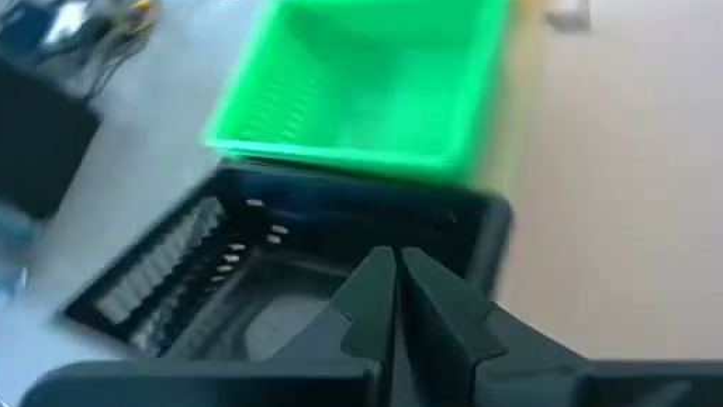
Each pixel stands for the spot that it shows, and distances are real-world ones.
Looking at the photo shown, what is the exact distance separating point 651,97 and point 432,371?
1.243 feet

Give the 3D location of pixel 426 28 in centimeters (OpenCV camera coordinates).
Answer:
(4.2, -11.3, 29.1)

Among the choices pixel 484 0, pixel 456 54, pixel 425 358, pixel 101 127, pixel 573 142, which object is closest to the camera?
pixel 425 358

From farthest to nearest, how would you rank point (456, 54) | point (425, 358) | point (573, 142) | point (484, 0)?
point (573, 142) > point (456, 54) > point (484, 0) > point (425, 358)

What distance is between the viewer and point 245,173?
0.263 m

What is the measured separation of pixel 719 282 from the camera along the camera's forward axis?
12.28 inches

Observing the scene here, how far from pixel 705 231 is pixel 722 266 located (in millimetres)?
26

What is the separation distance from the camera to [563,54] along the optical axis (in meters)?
0.408

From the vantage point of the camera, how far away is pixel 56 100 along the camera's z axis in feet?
7.412

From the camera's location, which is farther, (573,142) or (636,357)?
(573,142)

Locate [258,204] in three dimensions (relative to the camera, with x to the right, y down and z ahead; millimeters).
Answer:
(-64, 1, 283)

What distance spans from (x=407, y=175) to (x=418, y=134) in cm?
9.2

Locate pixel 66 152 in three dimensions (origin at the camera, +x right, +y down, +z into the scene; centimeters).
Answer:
(-153.5, -26.4, 232.6)

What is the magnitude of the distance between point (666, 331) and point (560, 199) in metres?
0.119

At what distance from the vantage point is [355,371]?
35 millimetres

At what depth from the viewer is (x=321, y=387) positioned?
0.035m

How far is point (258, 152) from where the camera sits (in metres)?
0.255

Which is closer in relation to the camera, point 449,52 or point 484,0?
point 484,0

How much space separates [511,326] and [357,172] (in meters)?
0.166

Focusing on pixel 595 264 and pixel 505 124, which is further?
pixel 595 264

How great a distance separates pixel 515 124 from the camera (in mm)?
261

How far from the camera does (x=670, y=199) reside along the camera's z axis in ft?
1.112

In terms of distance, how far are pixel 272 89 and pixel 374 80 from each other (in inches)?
2.99
